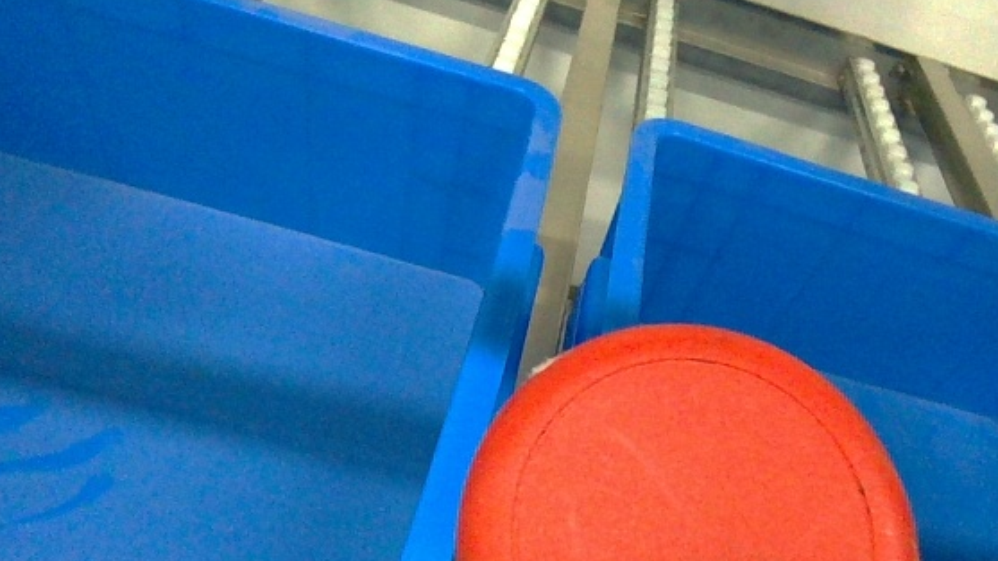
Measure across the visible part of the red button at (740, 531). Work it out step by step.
True size ≈ 4.1 cm
Endpoints: (461, 531), (912, 531)
Size in the image = 912 − 461 = 451 px
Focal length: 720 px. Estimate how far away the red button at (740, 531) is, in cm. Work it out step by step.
Distance from the camera = focal length × true size ÷ size in the image = 720 × 4.1 ÷ 451 = 6.5 cm
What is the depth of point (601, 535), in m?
0.06
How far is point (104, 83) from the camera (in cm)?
42.8
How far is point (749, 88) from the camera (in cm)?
101.8
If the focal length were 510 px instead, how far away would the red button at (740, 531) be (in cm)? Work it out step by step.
Distance from the camera = focal length × true size ÷ size in the image = 510 × 4.1 ÷ 451 = 4.6 cm
